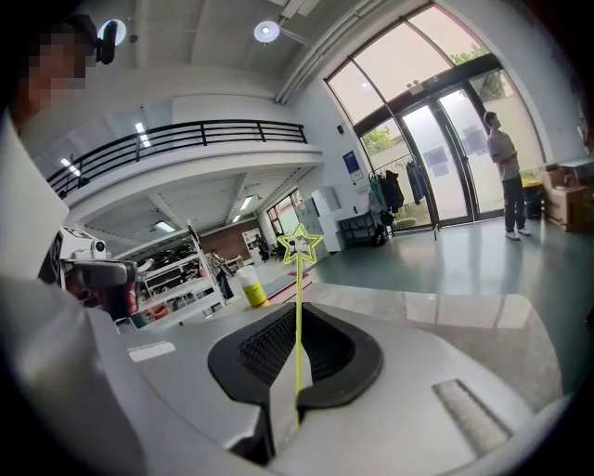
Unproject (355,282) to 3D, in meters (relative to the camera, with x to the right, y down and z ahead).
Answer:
(0.802, 0.682, 1.864)

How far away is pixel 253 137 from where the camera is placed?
2.687 meters

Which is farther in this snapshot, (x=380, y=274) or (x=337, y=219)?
(x=337, y=219)

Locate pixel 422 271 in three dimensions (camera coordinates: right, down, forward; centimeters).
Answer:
(150.2, 44.5, 134.4)

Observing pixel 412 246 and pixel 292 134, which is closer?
pixel 412 246

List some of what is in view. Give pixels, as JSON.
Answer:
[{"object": "stick", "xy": [299, 325]}]

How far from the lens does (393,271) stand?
164.9 cm

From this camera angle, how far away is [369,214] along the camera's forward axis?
2.837 meters

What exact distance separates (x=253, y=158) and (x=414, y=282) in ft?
10.135

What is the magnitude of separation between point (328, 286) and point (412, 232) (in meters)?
2.990

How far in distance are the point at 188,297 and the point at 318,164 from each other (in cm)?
649.6

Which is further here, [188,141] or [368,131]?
[368,131]

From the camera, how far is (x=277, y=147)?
2.602m

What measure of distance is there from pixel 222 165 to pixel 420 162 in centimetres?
357.2

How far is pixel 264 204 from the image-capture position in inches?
219.11

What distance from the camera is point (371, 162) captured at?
2.733 metres

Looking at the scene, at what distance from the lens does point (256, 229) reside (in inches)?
234.99

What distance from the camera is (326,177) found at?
3.466 m
